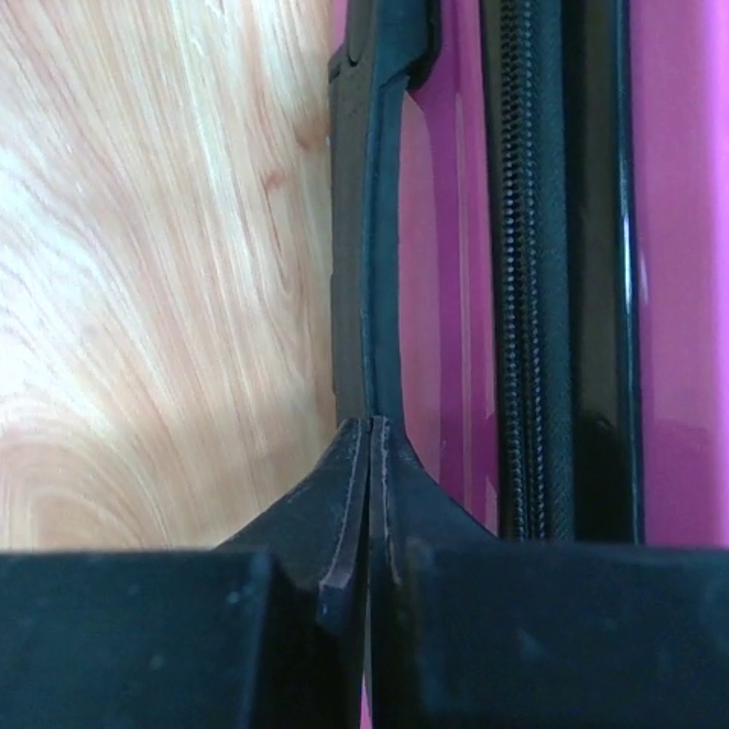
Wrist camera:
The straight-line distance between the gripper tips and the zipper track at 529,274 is 2.2 inches.
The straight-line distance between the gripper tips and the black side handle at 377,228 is 1.9 inches.
